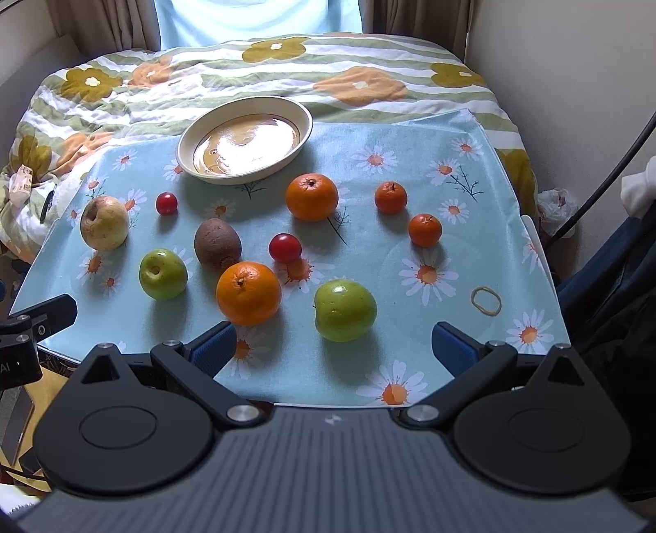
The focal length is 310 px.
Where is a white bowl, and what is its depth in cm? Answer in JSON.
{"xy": [279, 106], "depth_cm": 44.1}
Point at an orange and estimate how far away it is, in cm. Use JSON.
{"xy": [249, 293], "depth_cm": 25.1}
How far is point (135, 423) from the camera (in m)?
0.045
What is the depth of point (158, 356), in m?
0.076
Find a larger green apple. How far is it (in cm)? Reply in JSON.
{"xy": [345, 306], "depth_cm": 24.1}
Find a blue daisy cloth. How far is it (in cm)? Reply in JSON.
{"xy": [443, 158], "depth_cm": 40.4}
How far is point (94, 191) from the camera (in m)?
0.394
